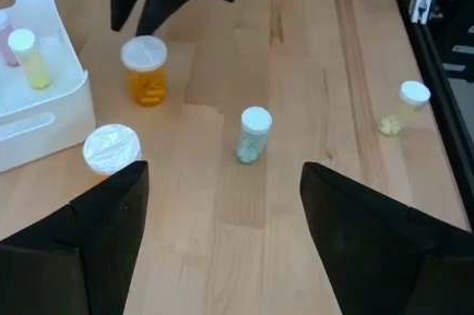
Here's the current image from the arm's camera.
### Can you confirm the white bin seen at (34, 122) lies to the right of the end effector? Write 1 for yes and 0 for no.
0

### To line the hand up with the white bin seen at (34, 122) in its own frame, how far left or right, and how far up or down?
14.8 centimetres to the left and 4.9 centimetres down.

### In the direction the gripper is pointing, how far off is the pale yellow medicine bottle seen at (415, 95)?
22.6 centimetres.

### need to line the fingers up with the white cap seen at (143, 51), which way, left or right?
Left.

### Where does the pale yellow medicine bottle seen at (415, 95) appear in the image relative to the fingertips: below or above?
Above.

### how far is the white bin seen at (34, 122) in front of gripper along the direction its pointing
19.0 centimetres.

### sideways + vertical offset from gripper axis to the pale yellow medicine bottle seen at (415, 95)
20.1 centimetres to the right and 3.4 centimetres down.

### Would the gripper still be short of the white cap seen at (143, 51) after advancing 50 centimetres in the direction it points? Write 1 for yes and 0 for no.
0

